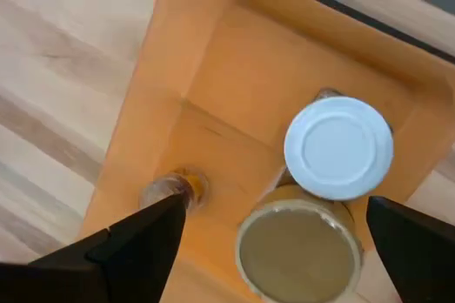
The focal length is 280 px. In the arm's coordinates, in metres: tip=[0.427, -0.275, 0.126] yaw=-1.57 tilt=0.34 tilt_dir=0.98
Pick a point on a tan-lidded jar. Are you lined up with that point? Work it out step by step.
Tan-lidded jar: pixel (299, 251)
Where the gripper would land: (287, 190)
Error right in the picture ~ 0.007 m
Error up in the picture ~ -0.028 m
Picture right, in the arm's axes = (cos(yaw), sin(yaw)) = (cos(-1.57), sin(-1.57)) = (0.001, -1.000)
Picture up, in the arm's axes = (-sin(yaw), cos(yaw)) = (1.000, 0.001)
Move = error right * picture right + error up * picture up = 0.007 * (0.001, -1.000) + (-0.028) * (1.000, 0.001) = (-0.028, -0.007) m
Goal = tip + move = (0.427, -0.275) + (-0.028, -0.007) = (0.399, -0.282) m
Length of the move = sqrt((-0.028)**2 + (-0.007)**2) = 0.029 m
Lined up (within 0.02 m)? 0.029 >= 0.02, so no
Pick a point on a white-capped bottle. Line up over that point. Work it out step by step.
White-capped bottle: pixel (338, 149)
Where the gripper would land: (287, 190)
Error right in the picture ~ 0.021 m
Error up in the picture ~ 0.020 m
Picture right, in the arm's axes = (cos(yaw), sin(yaw)) = (cos(-1.57), sin(-1.57)) = (0.001, -1.000)
Picture up, in the arm's axes = (-sin(yaw), cos(yaw)) = (1.000, 0.001)
Move = error right * picture right + error up * picture up = 0.021 * (0.001, -1.000) + 0.020 * (1.000, 0.001) = (0.020, -0.021) m
Goal = tip + move = (0.427, -0.275) + (0.020, -0.021) = (0.447, -0.296) m
Length of the move = sqrt(0.020**2 + (-0.021)**2) = 0.029 m
Lined up before the move (within 0.02 m)? 0.029 >= 0.02, so no
